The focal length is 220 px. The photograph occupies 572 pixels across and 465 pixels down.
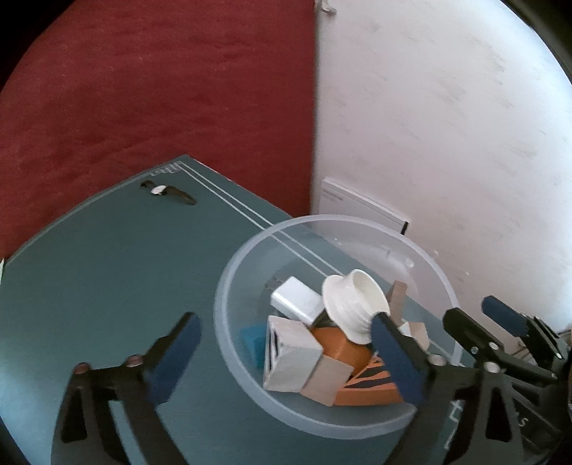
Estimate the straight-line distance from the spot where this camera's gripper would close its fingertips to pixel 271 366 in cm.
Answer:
4.3

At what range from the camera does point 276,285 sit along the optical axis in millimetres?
215

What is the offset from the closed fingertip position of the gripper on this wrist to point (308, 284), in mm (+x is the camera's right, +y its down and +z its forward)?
(22, -1, 92)

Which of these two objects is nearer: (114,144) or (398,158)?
(114,144)

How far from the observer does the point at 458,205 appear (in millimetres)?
510

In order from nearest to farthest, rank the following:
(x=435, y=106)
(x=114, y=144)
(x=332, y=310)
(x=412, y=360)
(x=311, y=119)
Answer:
(x=412, y=360) → (x=332, y=310) → (x=114, y=144) → (x=435, y=106) → (x=311, y=119)

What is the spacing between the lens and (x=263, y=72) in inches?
19.79

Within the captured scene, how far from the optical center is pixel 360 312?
147 mm

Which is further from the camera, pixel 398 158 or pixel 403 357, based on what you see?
pixel 398 158

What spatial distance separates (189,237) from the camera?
0.891 feet

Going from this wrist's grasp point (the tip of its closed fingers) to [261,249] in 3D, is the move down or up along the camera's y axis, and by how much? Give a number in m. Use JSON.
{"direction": "up", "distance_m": 0.037}

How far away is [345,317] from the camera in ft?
0.49

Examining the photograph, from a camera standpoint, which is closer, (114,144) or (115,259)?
(115,259)

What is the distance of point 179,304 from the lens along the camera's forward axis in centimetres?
19.8

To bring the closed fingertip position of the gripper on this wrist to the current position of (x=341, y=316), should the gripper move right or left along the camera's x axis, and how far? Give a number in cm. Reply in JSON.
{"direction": "right", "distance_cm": 3.9}

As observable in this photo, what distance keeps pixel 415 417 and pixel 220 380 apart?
150mm

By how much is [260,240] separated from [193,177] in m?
0.28

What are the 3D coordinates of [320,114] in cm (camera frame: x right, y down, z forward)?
(12.8, -53.5, 73.9)

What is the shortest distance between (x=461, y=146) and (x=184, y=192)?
2.269 feet

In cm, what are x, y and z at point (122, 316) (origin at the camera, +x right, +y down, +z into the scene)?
(-17.5, 6.8, 17.8)

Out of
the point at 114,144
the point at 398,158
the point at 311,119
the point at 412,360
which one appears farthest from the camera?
the point at 311,119

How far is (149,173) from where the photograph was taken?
0.43 meters

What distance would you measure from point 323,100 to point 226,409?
912 millimetres

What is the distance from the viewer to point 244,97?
521 millimetres

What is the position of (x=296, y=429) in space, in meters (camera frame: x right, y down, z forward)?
(0.007, 0.129, 0.122)

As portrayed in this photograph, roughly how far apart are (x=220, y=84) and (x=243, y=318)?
23.41 inches

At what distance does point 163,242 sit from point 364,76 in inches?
29.45
